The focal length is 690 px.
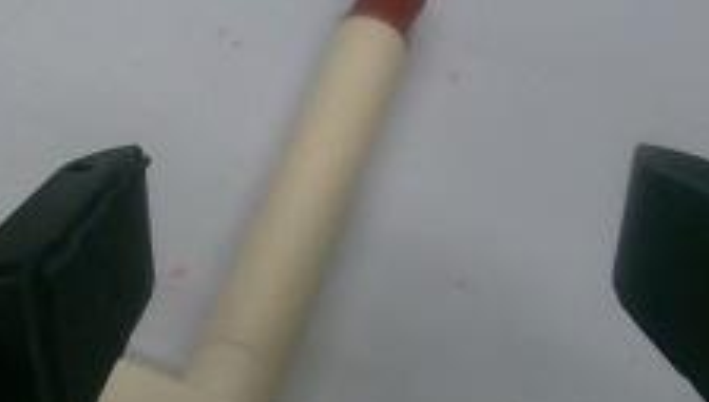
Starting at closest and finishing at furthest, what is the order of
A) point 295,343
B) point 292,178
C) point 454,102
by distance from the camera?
point 295,343 < point 292,178 < point 454,102

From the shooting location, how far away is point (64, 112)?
0.192 meters

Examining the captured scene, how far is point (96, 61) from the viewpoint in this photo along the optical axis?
20.3cm

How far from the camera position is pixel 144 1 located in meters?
0.218

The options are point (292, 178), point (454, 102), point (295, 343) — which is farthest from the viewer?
point (454, 102)

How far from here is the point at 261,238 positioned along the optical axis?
7.08 inches

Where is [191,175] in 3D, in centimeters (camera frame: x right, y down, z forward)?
(-4.5, -0.7, 18.9)

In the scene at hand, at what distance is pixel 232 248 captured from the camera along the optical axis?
0.181m

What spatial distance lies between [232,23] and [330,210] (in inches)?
2.98

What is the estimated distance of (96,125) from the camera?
0.192m

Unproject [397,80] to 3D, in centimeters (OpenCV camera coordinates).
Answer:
(1.3, -3.8, 21.6)

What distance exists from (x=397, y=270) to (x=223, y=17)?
0.333 feet

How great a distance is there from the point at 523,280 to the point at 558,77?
7.9cm

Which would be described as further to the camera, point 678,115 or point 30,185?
point 678,115

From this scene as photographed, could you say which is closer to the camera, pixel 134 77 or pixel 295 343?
pixel 295 343

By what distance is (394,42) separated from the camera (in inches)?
8.42

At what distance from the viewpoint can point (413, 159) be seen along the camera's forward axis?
205 millimetres

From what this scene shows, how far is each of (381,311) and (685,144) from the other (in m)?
0.121

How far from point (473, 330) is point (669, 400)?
0.173 feet

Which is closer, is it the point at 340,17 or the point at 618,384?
the point at 618,384

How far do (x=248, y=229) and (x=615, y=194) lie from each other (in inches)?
4.38

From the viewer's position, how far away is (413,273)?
0.609 feet

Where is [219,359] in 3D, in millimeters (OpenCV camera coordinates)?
(-31, 36, 160)
